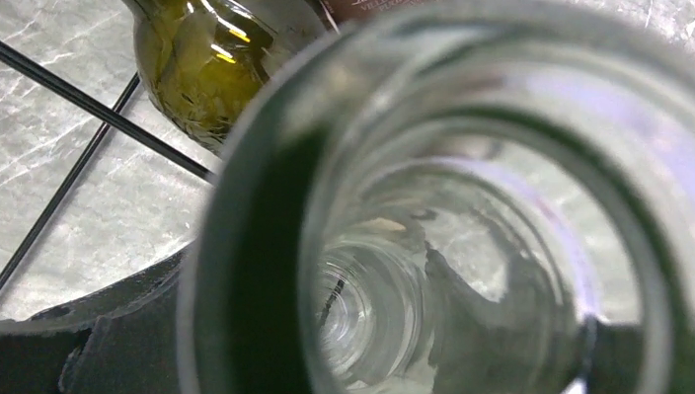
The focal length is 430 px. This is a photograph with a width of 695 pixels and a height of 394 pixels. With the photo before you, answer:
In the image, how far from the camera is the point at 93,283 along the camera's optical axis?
0.939 feet

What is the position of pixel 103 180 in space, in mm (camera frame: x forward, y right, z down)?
(289, -166, -11)

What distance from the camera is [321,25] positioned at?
157mm

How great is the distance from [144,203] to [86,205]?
0.036 m

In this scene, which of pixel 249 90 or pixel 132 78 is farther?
pixel 132 78

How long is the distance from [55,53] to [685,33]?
570mm

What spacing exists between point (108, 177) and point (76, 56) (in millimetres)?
85

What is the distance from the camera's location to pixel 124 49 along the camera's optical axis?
295 millimetres

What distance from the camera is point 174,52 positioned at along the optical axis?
141 mm

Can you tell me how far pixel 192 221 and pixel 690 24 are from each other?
52.3 centimetres

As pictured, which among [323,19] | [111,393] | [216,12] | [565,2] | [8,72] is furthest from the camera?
[565,2]

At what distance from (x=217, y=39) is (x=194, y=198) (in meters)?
0.184

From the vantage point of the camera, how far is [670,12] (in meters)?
0.425

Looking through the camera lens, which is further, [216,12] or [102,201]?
[102,201]

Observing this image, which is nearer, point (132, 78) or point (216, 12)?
point (216, 12)

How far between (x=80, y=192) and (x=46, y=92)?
0.070m

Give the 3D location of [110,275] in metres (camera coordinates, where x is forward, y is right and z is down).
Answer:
(0.289, -0.160, 0.053)

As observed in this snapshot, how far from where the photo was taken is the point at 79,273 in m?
0.284

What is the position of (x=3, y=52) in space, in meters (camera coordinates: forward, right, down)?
(0.120, -0.098, -0.041)

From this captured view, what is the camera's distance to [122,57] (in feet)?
0.965

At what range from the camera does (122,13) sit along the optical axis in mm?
295

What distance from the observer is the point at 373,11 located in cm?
18.9

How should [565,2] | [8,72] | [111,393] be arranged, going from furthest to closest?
1. [565,2]
2. [8,72]
3. [111,393]
